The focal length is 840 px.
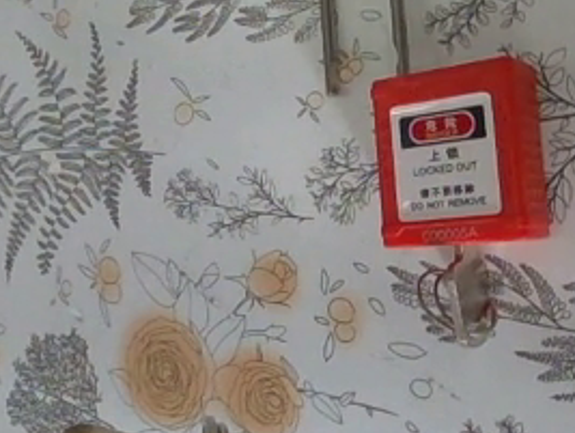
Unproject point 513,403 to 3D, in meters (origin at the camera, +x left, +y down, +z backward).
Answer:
(-0.059, 0.049, -0.230)

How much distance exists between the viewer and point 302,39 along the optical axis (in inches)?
10.28

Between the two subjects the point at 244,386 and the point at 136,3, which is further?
the point at 136,3

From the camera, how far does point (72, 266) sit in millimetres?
320

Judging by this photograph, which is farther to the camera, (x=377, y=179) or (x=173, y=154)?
(x=173, y=154)

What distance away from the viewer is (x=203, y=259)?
0.936 ft

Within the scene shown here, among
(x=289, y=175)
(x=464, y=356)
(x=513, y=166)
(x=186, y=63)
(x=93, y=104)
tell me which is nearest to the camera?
(x=513, y=166)

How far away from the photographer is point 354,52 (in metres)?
0.252

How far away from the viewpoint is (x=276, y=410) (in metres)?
0.270

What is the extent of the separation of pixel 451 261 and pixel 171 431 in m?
0.120

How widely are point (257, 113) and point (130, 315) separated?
0.090 m

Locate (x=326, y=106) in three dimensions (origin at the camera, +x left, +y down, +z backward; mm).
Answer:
(-11, -34, -258)

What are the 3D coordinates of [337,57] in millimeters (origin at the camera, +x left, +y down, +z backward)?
(-14, -48, -255)

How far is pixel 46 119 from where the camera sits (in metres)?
0.326

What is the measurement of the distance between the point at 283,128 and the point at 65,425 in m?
0.150

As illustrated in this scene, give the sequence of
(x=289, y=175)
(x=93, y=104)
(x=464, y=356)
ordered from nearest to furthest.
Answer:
1. (x=464, y=356)
2. (x=289, y=175)
3. (x=93, y=104)

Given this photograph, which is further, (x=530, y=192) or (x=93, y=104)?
(x=93, y=104)

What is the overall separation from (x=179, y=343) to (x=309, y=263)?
0.197 feet

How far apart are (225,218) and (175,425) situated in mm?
76

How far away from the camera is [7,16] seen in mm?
338

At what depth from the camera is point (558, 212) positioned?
0.222 meters

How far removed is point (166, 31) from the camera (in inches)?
11.45

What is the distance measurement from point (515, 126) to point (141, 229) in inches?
5.67
